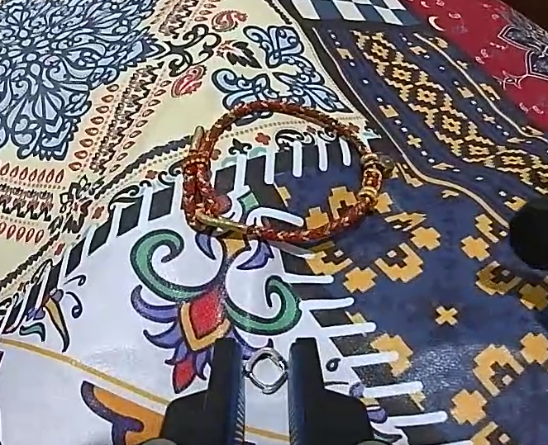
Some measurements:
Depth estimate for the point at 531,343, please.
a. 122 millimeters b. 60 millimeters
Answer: a. 122 millimeters
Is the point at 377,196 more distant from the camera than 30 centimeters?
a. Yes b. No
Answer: b. No
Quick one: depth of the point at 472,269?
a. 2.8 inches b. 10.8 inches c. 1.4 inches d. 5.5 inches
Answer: d. 5.5 inches
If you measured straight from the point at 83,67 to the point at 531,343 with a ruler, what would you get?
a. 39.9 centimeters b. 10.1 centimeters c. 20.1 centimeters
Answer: c. 20.1 centimeters
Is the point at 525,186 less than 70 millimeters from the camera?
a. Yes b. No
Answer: b. No
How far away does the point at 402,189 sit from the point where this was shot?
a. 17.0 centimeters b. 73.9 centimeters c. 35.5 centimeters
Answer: a. 17.0 centimeters
